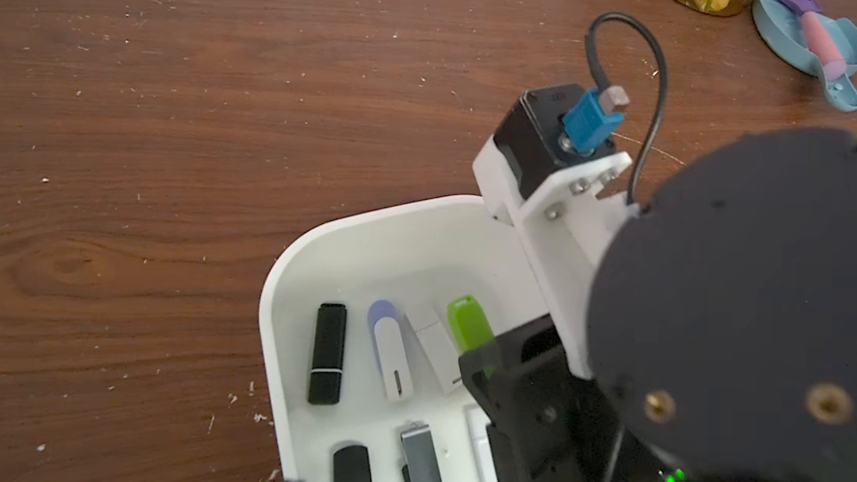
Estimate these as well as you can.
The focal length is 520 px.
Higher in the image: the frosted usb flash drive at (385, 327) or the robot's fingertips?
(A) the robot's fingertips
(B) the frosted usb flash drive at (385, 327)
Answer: B
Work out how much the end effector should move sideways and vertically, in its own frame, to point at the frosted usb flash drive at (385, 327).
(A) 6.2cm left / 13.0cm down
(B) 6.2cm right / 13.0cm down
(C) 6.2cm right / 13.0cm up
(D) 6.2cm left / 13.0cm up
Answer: A
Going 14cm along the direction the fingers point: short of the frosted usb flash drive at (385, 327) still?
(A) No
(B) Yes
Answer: B
